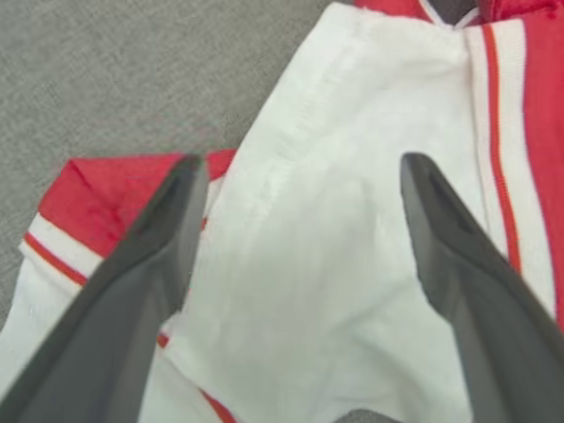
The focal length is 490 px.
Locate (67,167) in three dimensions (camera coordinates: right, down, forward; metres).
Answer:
(-0.081, -0.017, 0.184)

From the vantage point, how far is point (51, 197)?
181 mm

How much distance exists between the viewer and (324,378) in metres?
0.160

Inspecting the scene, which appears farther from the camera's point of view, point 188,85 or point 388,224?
point 188,85

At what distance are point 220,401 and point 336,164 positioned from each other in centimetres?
8.8

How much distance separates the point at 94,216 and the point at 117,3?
86mm

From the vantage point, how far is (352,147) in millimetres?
153

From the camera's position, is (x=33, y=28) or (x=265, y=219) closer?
(x=265, y=219)

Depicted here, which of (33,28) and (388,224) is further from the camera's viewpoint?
(33,28)

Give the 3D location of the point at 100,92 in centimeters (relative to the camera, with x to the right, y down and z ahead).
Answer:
(-7.2, -4.7, 18.6)

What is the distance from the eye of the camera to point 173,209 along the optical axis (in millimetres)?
89

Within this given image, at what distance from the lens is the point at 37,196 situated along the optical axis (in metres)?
0.186

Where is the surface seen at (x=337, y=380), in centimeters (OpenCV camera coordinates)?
(1.8, 5.2, 16.1)

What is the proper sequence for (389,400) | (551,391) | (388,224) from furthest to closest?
1. (389,400)
2. (388,224)
3. (551,391)

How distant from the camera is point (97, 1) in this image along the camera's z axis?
0.188 metres

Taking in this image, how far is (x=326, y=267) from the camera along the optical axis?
0.497 feet

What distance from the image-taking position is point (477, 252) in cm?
7.9

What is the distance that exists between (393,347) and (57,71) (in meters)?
0.159

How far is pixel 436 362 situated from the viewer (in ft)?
0.500

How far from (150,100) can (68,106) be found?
0.106 ft

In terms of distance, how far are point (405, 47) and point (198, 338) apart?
0.116m

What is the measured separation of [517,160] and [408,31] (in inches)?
2.10

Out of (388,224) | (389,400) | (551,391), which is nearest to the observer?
(551,391)
